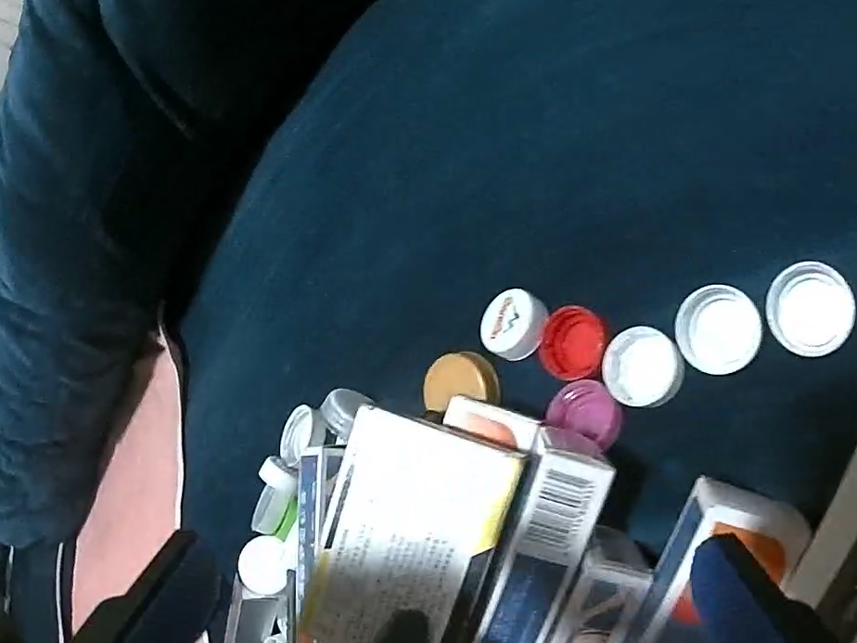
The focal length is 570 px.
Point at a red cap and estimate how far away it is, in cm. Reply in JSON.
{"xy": [575, 340], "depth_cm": 22.8}
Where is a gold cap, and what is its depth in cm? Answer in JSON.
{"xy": [460, 379], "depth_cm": 26.3}
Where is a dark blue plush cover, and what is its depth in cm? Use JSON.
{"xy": [778, 101], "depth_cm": 18.8}
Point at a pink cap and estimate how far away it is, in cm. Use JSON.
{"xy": [586, 412], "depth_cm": 22.1}
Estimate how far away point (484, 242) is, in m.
0.292
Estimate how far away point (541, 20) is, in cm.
28.7
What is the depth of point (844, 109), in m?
0.167
